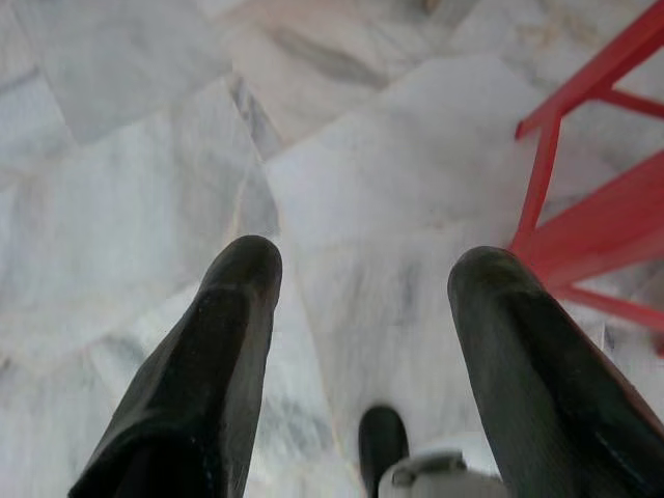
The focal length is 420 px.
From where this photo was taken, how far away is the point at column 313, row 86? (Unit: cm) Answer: 78.9 cm
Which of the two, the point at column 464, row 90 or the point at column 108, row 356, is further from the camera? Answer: the point at column 464, row 90
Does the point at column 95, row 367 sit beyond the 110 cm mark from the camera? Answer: no
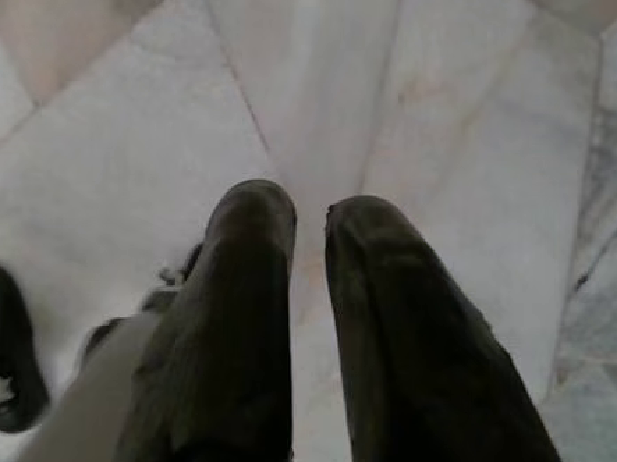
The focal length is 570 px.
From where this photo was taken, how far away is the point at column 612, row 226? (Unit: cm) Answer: 68.0 cm
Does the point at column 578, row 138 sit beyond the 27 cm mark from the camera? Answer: yes
